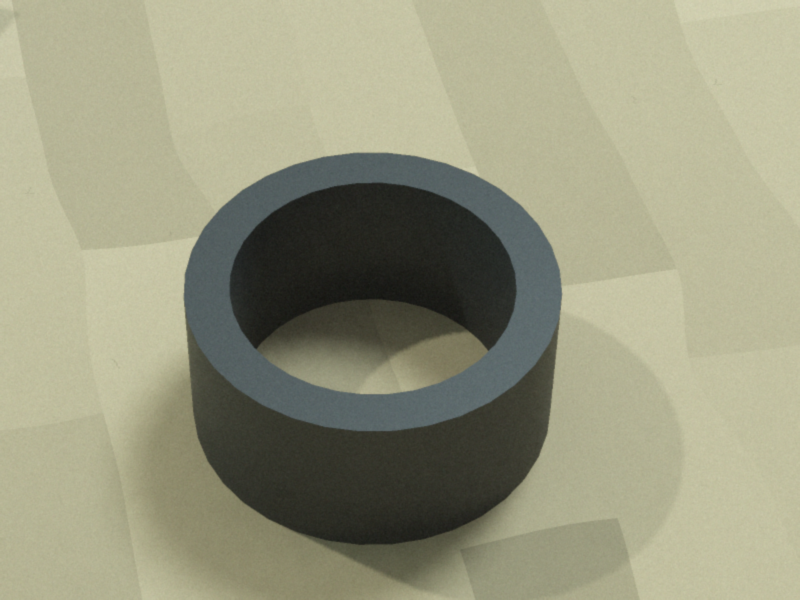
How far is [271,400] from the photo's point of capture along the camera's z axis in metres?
0.562

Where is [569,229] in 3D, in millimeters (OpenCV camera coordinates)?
(51, -21, 671)

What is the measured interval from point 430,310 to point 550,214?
0.177ft

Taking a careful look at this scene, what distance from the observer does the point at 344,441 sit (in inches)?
22.05

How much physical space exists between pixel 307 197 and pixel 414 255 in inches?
1.56

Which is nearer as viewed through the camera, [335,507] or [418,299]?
[335,507]

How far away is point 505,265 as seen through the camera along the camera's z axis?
603 mm

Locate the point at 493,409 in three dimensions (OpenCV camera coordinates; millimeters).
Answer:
(24, 28, 567)

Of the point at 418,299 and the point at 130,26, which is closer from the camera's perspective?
the point at 418,299

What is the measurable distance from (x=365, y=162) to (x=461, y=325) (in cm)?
5.8

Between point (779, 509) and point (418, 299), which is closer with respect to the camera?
point (779, 509)

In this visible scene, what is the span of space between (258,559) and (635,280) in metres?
0.147

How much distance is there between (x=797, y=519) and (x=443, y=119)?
0.181 m

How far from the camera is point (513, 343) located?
576 millimetres

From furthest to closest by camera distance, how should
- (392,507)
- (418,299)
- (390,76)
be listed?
(390,76), (418,299), (392,507)

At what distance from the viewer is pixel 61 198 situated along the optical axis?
677 mm

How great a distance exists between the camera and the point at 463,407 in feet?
1.843

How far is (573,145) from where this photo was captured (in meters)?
0.696

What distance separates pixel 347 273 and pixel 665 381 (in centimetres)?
9.6

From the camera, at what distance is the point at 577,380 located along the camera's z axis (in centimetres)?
63.1

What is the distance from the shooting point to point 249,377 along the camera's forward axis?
22.34 inches

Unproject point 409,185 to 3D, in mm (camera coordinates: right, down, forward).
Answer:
(3, -32, 615)

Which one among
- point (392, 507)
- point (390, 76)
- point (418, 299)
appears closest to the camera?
point (392, 507)
